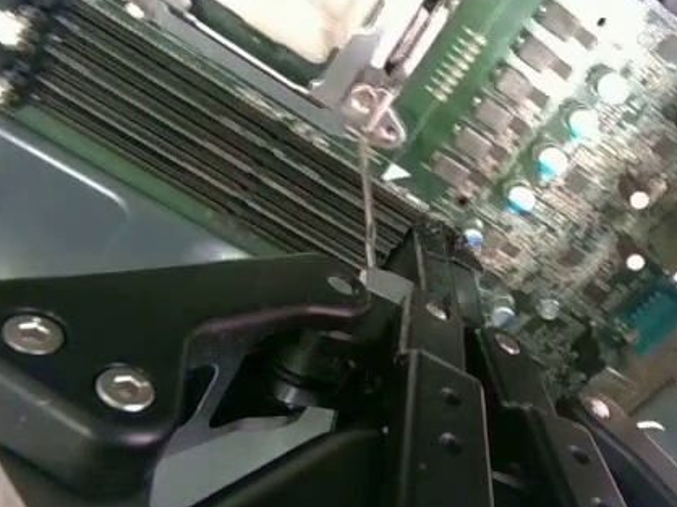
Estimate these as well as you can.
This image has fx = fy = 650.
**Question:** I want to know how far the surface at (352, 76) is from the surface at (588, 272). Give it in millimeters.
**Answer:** Looks like 103 millimeters.

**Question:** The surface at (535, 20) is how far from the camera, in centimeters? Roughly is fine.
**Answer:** Estimated at 18 centimeters.

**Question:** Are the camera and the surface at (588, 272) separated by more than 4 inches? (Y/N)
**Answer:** Y

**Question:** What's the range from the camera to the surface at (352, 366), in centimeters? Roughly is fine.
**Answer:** 11 centimeters from the camera.

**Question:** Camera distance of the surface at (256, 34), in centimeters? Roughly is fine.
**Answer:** It's about 19 centimeters away.

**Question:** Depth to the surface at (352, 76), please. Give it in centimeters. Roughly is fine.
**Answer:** It's about 19 centimeters away.

